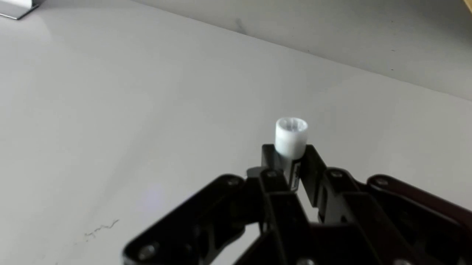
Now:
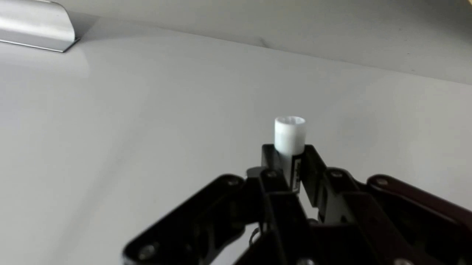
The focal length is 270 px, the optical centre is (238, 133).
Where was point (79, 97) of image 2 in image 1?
[24, 72]
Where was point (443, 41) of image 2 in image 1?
[433, 41]
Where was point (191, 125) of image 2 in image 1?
[134, 114]
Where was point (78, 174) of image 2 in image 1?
[4, 158]
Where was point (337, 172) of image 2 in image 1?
on the gripper
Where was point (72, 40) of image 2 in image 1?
[29, 7]
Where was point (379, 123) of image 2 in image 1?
[335, 129]
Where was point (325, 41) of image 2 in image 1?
[307, 29]
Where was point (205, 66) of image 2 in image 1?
[166, 48]
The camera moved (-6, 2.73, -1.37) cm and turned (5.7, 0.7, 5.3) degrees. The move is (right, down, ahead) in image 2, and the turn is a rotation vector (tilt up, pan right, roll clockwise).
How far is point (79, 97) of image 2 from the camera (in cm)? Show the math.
Match in image 1: (24, 72)
Lens distortion: small
Without the rotation = (24, 72) rotated by (-5.7, -0.7, -5.3) degrees = (18, 119)
Disparity in x = 18 - 79 = -61 px
Pixels from centre = 18 - 238 = -220 px
Depth = (focal length * move right - pixels from centre * move ahead) / disparity = (270 * (-6) - (-220) * (-1.37)) / (-61) = (-1620 - 301.4) / (-61) = -1921.4 / (-61) = 31.5 cm
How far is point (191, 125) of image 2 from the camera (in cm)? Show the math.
Match in image 1: (134, 114)
Lens distortion: small
Without the rotation = (134, 114) rotated by (-5.7, -0.7, -5.3) degrees = (130, 151)
Disparity in x = 130 - 191 = -61 px
Pixels from centre = 130 - 238 = -108 px
Depth = (focal length * move right - pixels from centre * move ahead) / disparity = (270 * (-6) - (-108) * (-1.37)) / (-61) = (-1620 - 147.96) / (-61) = -1767.96 / (-61) = 29.0 cm
